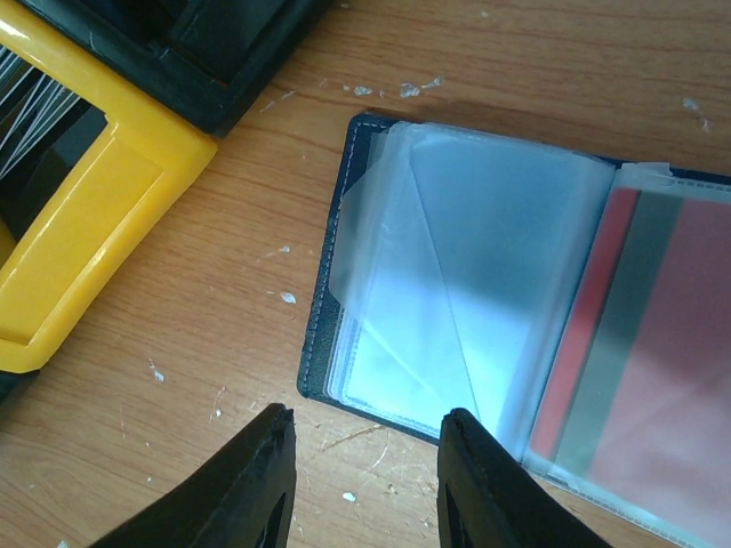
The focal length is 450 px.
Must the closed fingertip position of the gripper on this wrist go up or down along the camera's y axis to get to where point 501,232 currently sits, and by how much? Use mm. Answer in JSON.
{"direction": "up", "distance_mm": 44}

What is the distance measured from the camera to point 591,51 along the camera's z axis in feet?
0.432

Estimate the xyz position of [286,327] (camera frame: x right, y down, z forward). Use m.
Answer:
(-0.030, 0.021, 0.171)

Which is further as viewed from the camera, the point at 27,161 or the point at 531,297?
the point at 27,161

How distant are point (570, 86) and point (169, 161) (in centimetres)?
12.4

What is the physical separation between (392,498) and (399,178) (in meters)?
0.117

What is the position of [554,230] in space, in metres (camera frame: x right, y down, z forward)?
(0.054, -0.012, 0.128)

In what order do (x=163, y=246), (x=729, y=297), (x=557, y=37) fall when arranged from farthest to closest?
(x=163, y=246) > (x=557, y=37) > (x=729, y=297)

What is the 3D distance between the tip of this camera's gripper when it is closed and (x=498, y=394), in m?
0.059

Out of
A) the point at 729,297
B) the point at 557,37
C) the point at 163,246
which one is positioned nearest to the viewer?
the point at 729,297

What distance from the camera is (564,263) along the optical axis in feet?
0.424

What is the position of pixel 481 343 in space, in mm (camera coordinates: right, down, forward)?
(36, 22, 138)

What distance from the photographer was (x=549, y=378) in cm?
13.6

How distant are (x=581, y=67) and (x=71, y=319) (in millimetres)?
196

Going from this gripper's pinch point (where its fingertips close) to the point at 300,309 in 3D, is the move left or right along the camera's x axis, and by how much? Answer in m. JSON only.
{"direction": "left", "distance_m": 0.026}

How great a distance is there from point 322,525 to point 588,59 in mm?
189

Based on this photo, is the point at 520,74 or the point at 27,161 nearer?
the point at 520,74

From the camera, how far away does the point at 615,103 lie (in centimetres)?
13.1

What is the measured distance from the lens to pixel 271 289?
0.171m

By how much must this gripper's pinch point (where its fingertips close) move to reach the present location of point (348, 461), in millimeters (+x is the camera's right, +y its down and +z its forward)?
(-8, 40, 74)

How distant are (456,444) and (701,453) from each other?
0.085m

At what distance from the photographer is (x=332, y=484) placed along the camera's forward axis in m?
0.173

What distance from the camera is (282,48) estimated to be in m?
0.131

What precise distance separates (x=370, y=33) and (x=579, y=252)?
0.323 ft

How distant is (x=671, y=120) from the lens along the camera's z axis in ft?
0.419

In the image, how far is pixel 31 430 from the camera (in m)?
0.218
